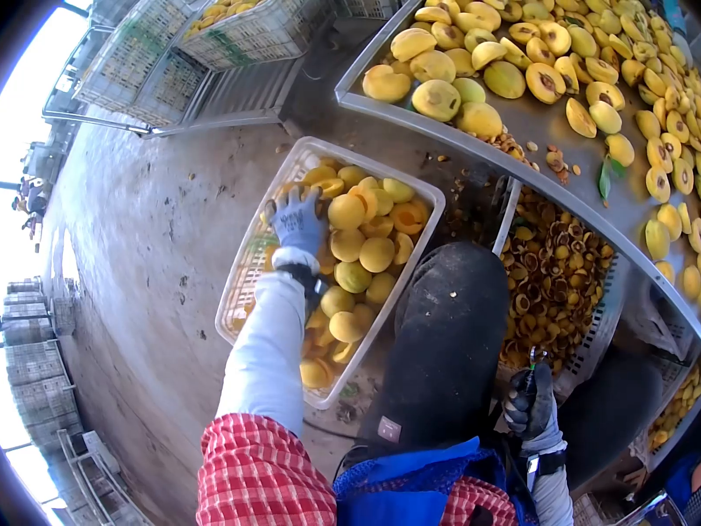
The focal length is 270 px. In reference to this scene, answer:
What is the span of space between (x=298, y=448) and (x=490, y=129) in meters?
0.44

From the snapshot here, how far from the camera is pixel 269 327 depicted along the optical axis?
347 mm

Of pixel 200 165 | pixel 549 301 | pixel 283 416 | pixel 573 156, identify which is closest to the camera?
pixel 283 416

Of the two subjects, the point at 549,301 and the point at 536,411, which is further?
the point at 549,301

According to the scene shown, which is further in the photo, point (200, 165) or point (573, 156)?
point (200, 165)

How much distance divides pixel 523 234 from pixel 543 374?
0.31 metres

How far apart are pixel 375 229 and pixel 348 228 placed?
0.06m

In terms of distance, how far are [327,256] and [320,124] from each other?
1.940 feet

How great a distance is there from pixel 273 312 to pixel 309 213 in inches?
7.29

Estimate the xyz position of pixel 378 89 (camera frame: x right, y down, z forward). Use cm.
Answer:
(3.4, -24.3, 32.0)

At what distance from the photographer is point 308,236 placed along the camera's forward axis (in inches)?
18.11

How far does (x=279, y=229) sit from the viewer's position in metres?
0.47

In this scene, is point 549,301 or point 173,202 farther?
point 173,202

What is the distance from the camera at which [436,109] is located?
309 mm

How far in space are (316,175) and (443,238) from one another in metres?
0.39

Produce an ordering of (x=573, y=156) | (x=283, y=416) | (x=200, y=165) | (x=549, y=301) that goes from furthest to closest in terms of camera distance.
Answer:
(x=200, y=165), (x=549, y=301), (x=573, y=156), (x=283, y=416)

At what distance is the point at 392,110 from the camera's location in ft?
1.08

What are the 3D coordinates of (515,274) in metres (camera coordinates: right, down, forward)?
(0.360, 0.024, 0.508)

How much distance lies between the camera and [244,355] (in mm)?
305

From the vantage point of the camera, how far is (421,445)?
31.8 centimetres

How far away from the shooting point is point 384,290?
536 mm

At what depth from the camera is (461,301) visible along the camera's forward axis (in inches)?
11.95

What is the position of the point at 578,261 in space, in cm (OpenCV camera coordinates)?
(49.0, -0.9, 42.8)
